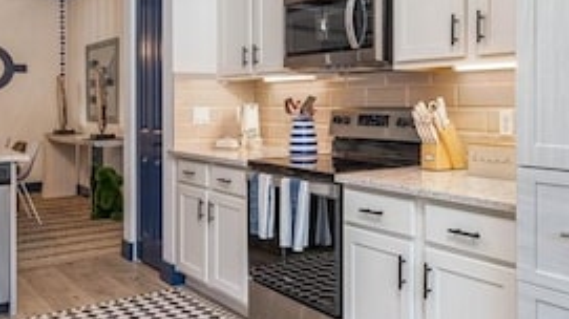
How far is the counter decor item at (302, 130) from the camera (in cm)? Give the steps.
Edge pixels: (301, 99), (305, 166)
Real size ≈ 34.0 cm
Apparent size = √((305 − 301)² + (166 − 99)²) = 67 px
Focal length ≈ 590 px
Depth = focal length × real size / apparent size = 590 × 34.0 / 67 = 299.4 cm
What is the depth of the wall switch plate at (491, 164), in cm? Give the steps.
Edge pixels: (467, 162), (515, 162)
Real size ≈ 19.0 cm
Apparent size = 515 − 467 = 48 px
Depth = focal length × real size / apparent size = 590 × 19.0 / 48 = 233.5 cm
